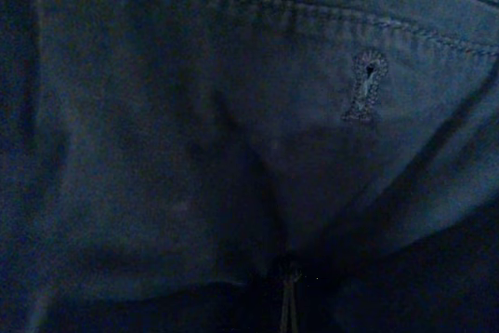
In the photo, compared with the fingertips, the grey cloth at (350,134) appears higher.
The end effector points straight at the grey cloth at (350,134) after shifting 2.5cm to the right and 2.9cm up.
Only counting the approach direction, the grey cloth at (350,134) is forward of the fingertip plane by 4.9cm.
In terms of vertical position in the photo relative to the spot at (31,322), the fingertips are further up.
